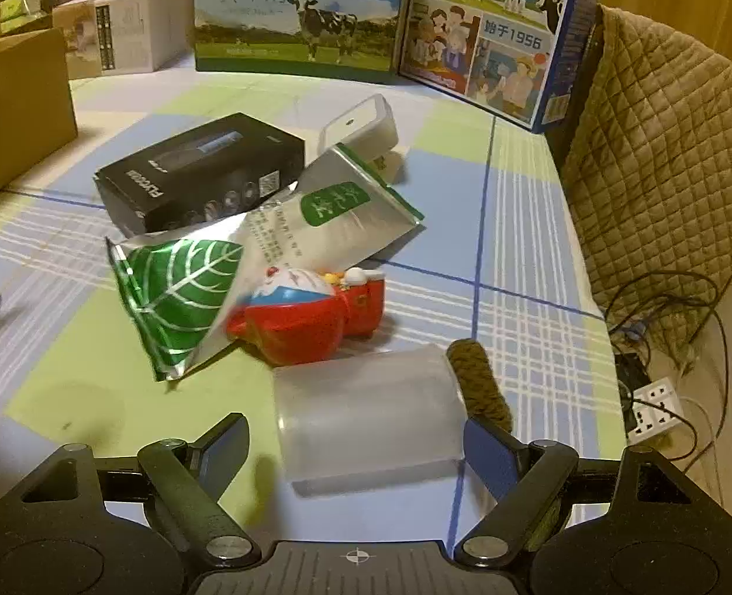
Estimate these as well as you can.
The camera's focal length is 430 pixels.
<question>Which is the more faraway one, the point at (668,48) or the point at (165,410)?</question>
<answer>the point at (668,48)</answer>
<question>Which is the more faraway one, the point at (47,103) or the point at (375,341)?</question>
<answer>the point at (47,103)</answer>
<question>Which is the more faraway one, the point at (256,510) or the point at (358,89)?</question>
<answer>the point at (358,89)</answer>
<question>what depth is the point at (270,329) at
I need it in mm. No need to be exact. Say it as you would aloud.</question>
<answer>one hundred eighty millimetres</answer>
